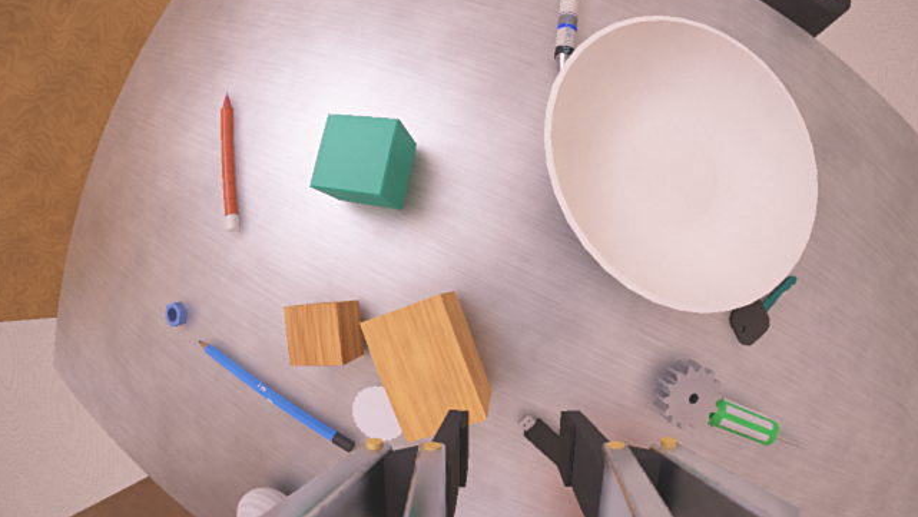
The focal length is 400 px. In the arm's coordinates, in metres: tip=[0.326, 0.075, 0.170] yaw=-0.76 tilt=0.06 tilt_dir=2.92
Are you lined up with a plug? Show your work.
Plug: pixel (540, 436)
Where the gripper would land: (513, 382)
Gap right in the picture ~ 0.016 m
Gap up in the picture ~ -0.029 m
Picture right, in the arm's axes = (cos(yaw), sin(yaw)) = (cos(-0.76), sin(-0.76)) = (0.725, -0.689)
Picture up, in the arm's axes = (-sin(yaw), cos(yaw)) = (0.689, 0.725)
Move = gap right * picture right + gap up * picture up = 0.016 * (0.725, -0.689) + (-0.029) * (0.689, 0.725) = (-0.008, -0.032) m
Target = tip + move = (0.326, 0.075) + (-0.008, -0.032) = (0.318, 0.043) m
Length of the move = sqrt((-0.008)**2 + (-0.032)**2) = 0.033 m
Lined up (within 0.02 m)? 0.033 >= 0.02, so no
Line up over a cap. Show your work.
Cap: pixel (375, 413)
Where the gripper would land: (513, 382)
Gap right in the picture ~ -0.070 m
Gap up in the picture ~ -0.013 m
Picture right, in the arm's axes = (cos(yaw), sin(yaw)) = (cos(-0.76), sin(-0.76)) = (0.725, -0.689)
Picture up, in the arm's axes = (-sin(yaw), cos(yaw)) = (0.689, 0.725)
Move = gap right * picture right + gap up * picture up = -0.070 * (0.725, -0.689) + (-0.013) * (0.689, 0.725) = (-0.060, 0.039) m
Target = tip + move = (0.326, 0.075) + (-0.060, 0.039) = (0.266, 0.114) m
Length of the move = sqrt((-0.060)**2 + 0.039**2) = 0.072 m
Lined up before moving (within 0.02 m)? 0.072 >= 0.02, so no
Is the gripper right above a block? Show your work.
Block: pixel (428, 364)
Where the gripper would land: (513, 382)
Gap right in the picture ~ -0.038 m
Gap up in the picture ~ 0.019 m
Picture right, in the arm's axes = (cos(yaw), sin(yaw)) = (cos(-0.76), sin(-0.76)) = (0.725, -0.689)
Picture up, in the arm's axes = (-sin(yaw), cos(yaw)) = (0.689, 0.725)
Move = gap right * picture right + gap up * picture up = -0.038 * (0.725, -0.689) + 0.019 * (0.689, 0.725) = (-0.014, 0.040) m
Target = tip + move = (0.326, 0.075) + (-0.014, 0.040) = (0.312, 0.115) m
Length of the move = sqrt((-0.014)**2 + 0.040**2) = 0.042 m
Lined up (within 0.02 m)? 0.042 >= 0.02, so no
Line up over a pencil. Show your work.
Pencil: pixel (279, 400)
Where the gripper would land: (513, 382)
Gap right in the picture ~ -0.142 m
Gap up in the picture ~ -0.020 m
Picture right, in the arm's axes = (cos(yaw), sin(yaw)) = (cos(-0.76), sin(-0.76)) = (0.725, -0.689)
Picture up, in the arm's axes = (-sin(yaw), cos(yaw)) = (0.689, 0.725)
Move = gap right * picture right + gap up * picture up = -0.142 * (0.725, -0.689) + (-0.020) * (0.689, 0.725) = (-0.117, 0.083) m
Target = tip + move = (0.326, 0.075) + (-0.117, 0.083) = (0.209, 0.158) m
Length of the move = sqrt((-0.117)**2 + 0.083**2) = 0.143 m
Lined up before moving (within 0.02 m)? 0.143 >= 0.02, so no
